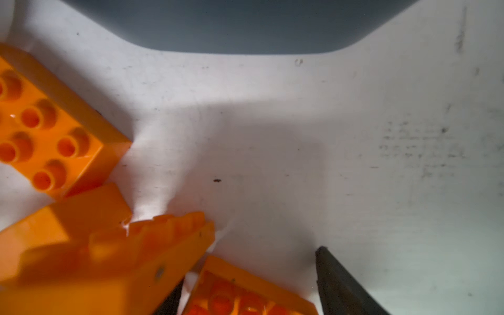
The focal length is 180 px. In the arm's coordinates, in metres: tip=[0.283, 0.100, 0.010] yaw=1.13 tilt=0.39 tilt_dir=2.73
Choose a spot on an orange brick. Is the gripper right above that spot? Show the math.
Orange brick: pixel (245, 294)
Spot straight below the gripper: (251, 253)
Error right in the picture ≈ -0.003 m
Error up in the picture ≈ -0.013 m
Picture right, in the arm's axes = (cos(yaw), sin(yaw)) = (cos(1.13), sin(1.13)) = (0.427, 0.904)
Picture up, in the arm's axes = (-sin(yaw), cos(yaw)) = (-0.904, 0.427)
Move = error right × picture right + error up × picture up = -0.003 × (0.427, 0.904) + (-0.013) × (-0.904, 0.427) = (0.010, -0.008) m
New position = tip + move = (0.283, 0.100) + (0.010, -0.008) = (0.293, 0.092) m
Distance to move = √(0.010² + (-0.008)²) = 0.013 m
Lined up (within 0.02 m)? 0.013 < 0.02, so yes
